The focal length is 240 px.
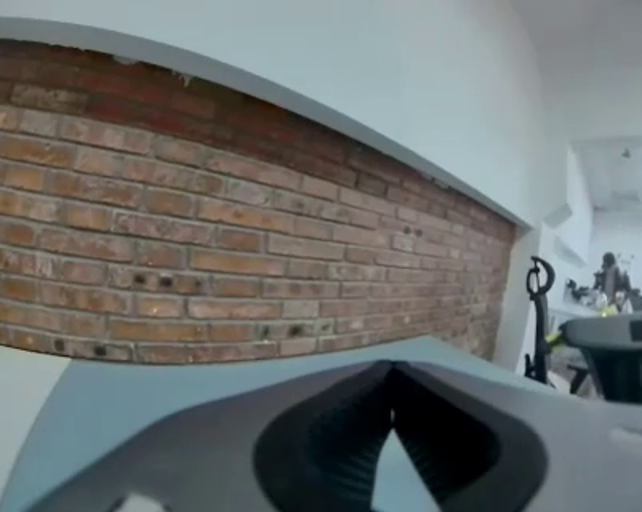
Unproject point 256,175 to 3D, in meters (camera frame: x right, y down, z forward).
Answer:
(-0.161, -0.195, 0.592)

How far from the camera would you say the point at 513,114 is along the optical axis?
3.041 feet

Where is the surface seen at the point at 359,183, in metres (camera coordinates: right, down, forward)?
(0.112, -0.226, 0.725)

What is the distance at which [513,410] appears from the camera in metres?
0.052

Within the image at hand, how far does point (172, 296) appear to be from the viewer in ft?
1.783

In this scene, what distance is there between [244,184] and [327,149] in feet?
0.821

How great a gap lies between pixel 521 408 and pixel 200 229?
2.017ft

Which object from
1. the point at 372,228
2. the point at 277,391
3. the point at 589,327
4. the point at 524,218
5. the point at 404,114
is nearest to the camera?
the point at 277,391

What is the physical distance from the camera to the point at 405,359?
74.4cm

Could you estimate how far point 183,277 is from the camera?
55.0 centimetres

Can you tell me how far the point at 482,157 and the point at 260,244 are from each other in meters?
0.908

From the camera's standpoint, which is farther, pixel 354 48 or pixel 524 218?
pixel 524 218

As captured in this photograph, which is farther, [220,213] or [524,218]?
[524,218]

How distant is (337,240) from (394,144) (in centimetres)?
32.4

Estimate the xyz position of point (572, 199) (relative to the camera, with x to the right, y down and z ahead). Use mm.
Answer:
(1808, -431, 1148)

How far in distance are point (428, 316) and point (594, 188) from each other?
14.842 feet

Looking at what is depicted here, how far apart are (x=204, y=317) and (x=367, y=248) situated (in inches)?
19.74

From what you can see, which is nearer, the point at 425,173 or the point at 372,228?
the point at 372,228

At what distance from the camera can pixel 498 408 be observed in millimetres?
54

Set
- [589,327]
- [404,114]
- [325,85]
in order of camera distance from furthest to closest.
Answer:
[404,114], [325,85], [589,327]

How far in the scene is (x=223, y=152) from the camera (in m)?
0.550

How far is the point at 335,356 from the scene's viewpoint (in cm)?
73.5

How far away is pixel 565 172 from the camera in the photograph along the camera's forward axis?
106.4cm
